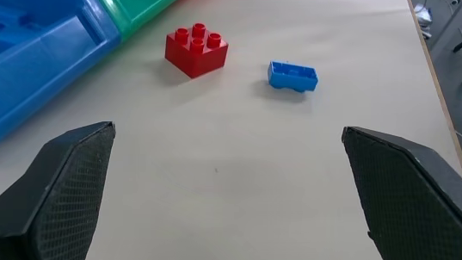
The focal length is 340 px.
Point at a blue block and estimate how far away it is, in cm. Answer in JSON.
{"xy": [292, 75], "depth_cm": 22.5}
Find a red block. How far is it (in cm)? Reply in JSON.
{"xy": [195, 49], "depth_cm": 21.6}
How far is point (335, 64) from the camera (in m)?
0.261
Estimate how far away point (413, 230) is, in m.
0.069
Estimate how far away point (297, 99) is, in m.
0.223
